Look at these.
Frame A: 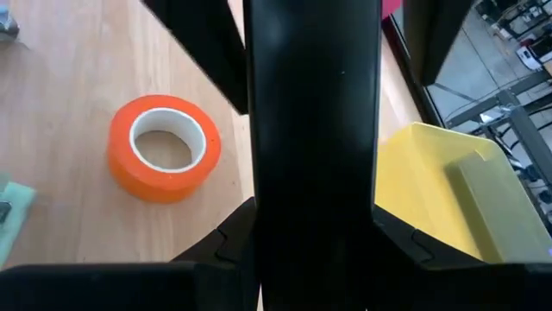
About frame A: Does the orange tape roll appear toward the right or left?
left
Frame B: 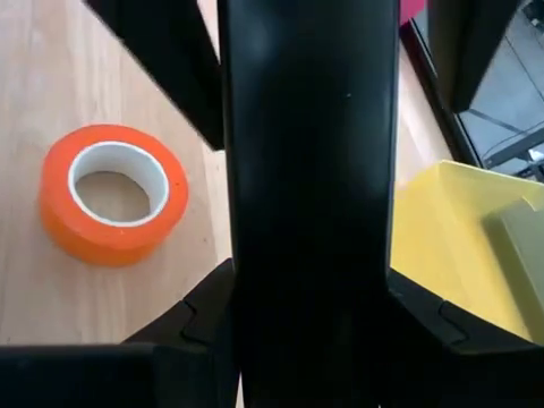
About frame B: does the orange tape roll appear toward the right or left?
left
